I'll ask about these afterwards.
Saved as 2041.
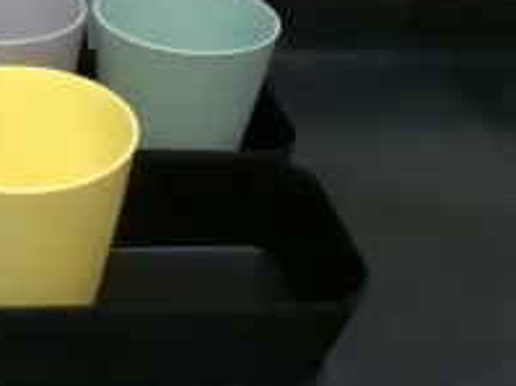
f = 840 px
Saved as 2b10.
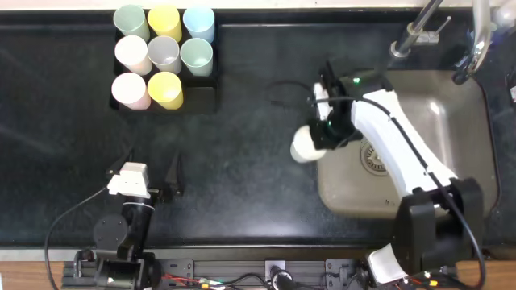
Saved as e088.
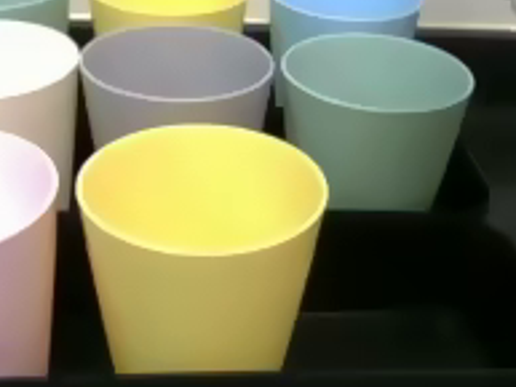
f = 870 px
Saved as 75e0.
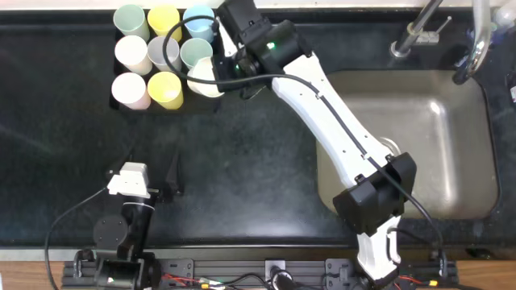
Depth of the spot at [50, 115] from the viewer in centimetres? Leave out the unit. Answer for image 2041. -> 28.1
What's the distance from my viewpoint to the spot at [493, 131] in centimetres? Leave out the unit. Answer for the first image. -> 48.5
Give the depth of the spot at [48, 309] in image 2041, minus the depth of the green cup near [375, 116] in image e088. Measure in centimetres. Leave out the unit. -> -6.5
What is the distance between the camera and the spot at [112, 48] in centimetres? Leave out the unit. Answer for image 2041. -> 32.0
